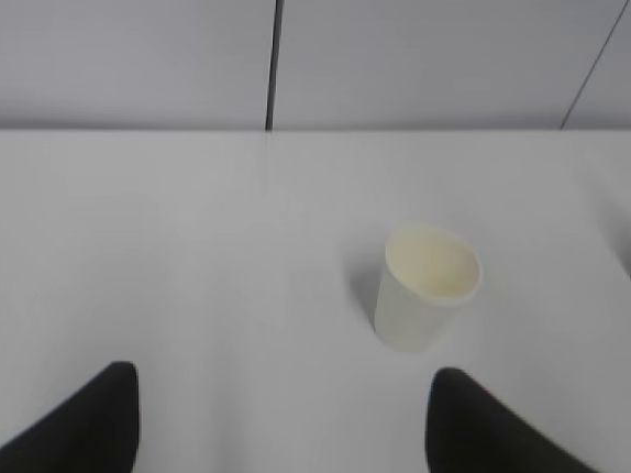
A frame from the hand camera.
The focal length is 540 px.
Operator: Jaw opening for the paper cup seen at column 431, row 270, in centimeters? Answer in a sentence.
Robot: To fit around the paper cup seen at column 431, row 270, the fingers should spread 6.4cm.
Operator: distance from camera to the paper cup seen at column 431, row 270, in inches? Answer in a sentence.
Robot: From the viewpoint of this photo, the paper cup seen at column 431, row 270 is 17.1in away.
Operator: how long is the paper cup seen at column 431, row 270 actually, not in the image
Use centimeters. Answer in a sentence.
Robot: In the real world, the longest dimension of the paper cup seen at column 431, row 270 is about 9.6cm.
